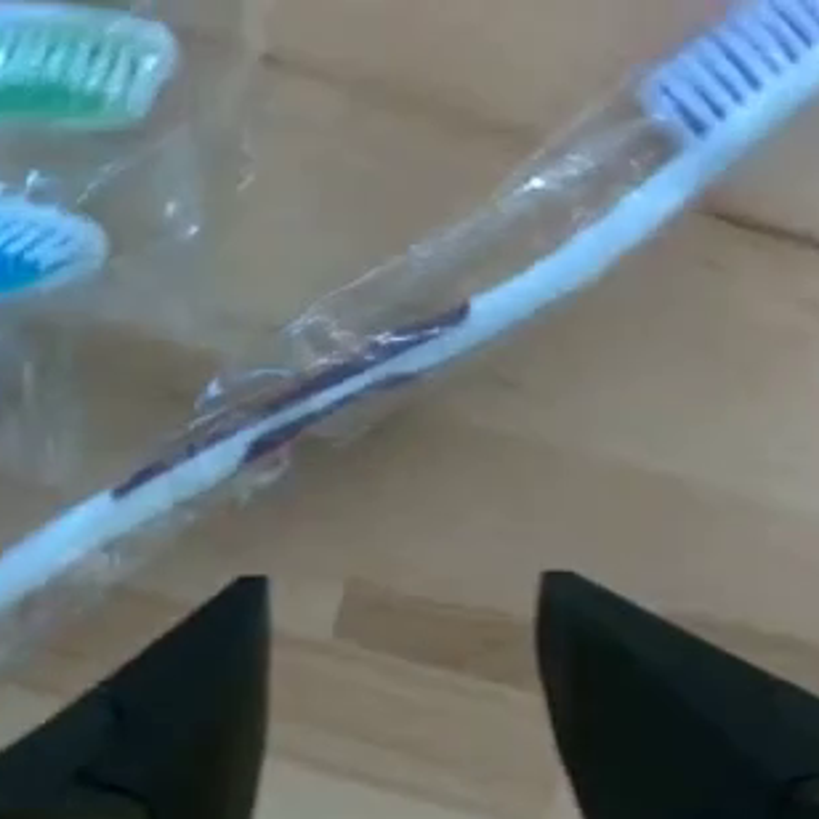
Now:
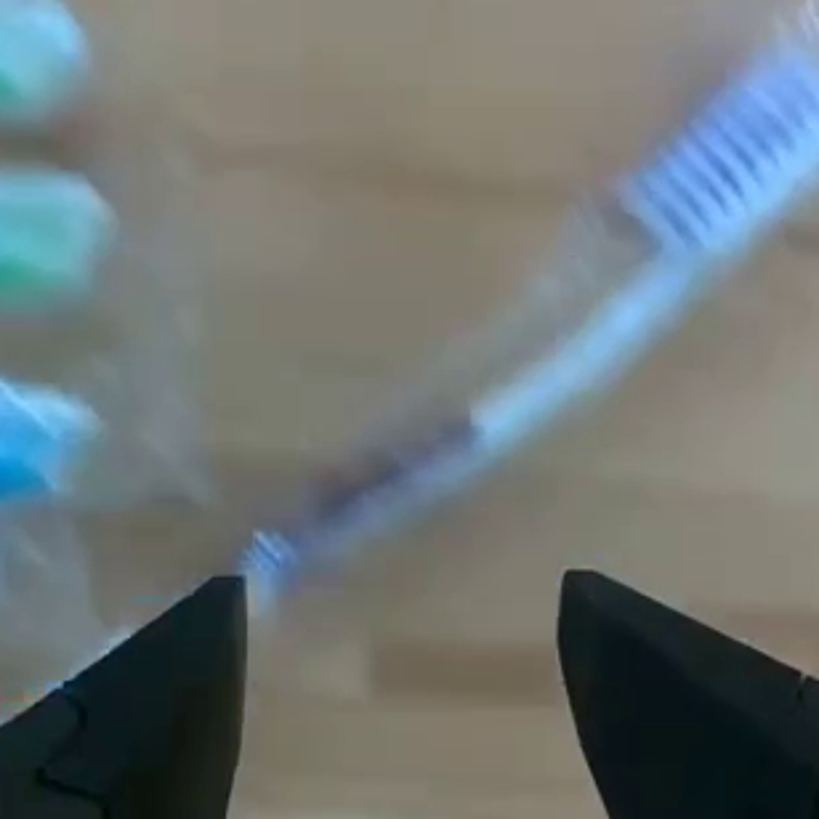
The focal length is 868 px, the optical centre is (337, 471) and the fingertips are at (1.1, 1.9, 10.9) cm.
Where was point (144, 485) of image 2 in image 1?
[145, 318]
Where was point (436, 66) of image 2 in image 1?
out of view
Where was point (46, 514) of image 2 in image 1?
[46, 334]
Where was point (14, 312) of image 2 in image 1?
[64, 143]
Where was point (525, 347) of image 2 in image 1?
[531, 231]
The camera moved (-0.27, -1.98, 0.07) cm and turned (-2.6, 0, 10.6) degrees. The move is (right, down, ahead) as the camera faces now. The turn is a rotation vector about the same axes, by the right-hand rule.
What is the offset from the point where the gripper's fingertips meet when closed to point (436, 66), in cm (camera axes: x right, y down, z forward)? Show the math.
In image 1: out of view, so can't triangulate
Depth by eye ≈ 11.9 cm
Right of the camera = (x − centre x) × depth / focal length = (436 − 337) × 11.9 / 868 = 1.4 cm
Down from the camera = (y − centre y) × depth / focal length = (66 − 471) × 11.9 / 868 = -5.6 cm
From the fingertips = (right, down, depth) − fingertips = (1.4, -5.6, 11.9) − (1.1, 1.9, 10.9) = (0.3, -7.5, 1.0) cm
Between the fingers? no
